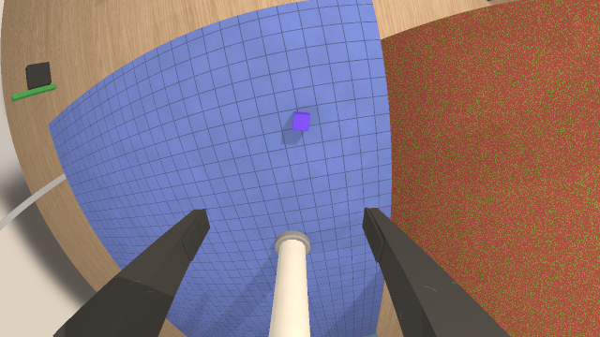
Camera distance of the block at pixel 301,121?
38.7 cm
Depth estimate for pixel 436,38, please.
55.6 cm
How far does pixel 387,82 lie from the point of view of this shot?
111.2 cm
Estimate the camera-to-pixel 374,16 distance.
33.0 cm
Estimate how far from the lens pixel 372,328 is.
78.8 cm
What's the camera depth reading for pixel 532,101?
26.3 cm
